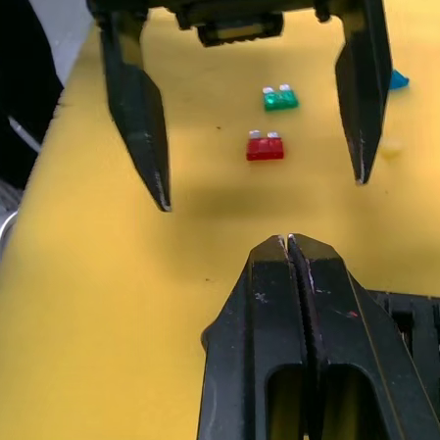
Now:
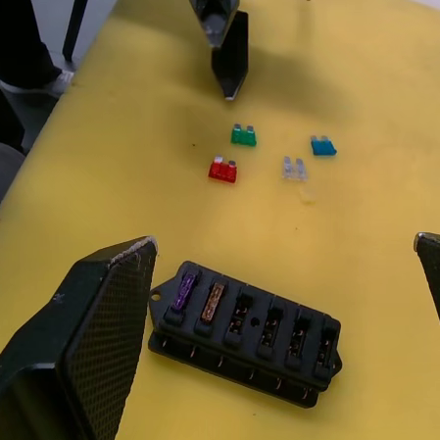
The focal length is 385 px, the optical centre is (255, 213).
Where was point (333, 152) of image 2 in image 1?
[405, 82]
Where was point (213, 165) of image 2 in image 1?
[249, 144]
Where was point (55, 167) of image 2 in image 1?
[56, 203]
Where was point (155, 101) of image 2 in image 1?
hidden
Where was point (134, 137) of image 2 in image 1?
hidden
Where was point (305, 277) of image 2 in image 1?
[423, 256]
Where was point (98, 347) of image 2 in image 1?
on the gripper
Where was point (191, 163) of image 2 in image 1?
[221, 150]
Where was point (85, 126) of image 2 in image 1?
[84, 146]
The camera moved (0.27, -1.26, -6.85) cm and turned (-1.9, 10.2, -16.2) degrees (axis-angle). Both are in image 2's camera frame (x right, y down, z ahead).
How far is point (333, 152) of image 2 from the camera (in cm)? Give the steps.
Same point in image 1: (405, 82)
Lens distortion: small
With the camera's turn undone = (405, 82) rotated by (1.9, -10.2, 16.2) degrees = (362, 111)
Parallax in y = 111 - 152 = -41 px
Pixels from centre = 111 - 213 = -102 px
Depth = (focal length · move down - pixels from centre · move ahead) / parallax = (385 · (-1.26) - (-102) · (-6.85)) / (-41) = (-485.1 - 698.7) / (-41) = -1183.8 / (-41) = 28.9 cm
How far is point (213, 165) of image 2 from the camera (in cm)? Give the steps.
Same point in image 1: (249, 144)
Lens distortion: small
With the camera's turn undone = (249, 144) rotated by (1.9, -10.2, 16.2) degrees = (202, 121)
Parallax in y = 121 - 165 = -44 px
Pixels from centre = 121 - 213 = -92 px
Depth = (focal length · move down - pixels from centre · move ahead) / parallax = (385 · (-1.26) - (-92) · (-6.85)) / (-44) = (-485.1 - 630.2) / (-44) = -1115.3 / (-44) = 25.3 cm
